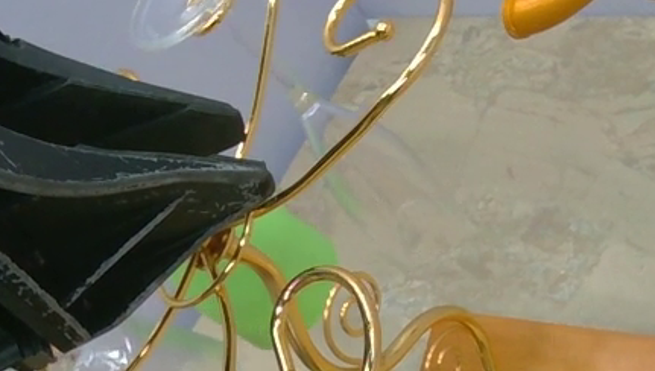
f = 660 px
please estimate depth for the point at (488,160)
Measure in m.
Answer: That's 0.625 m.
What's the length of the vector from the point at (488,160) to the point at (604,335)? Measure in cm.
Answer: roughly 22.4 cm
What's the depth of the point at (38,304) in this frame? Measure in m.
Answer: That's 0.185 m.
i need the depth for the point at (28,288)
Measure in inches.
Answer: About 7.1 in from the camera.
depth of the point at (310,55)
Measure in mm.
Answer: The camera is 821 mm from the point at (310,55).
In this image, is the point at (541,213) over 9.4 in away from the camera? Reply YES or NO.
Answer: YES
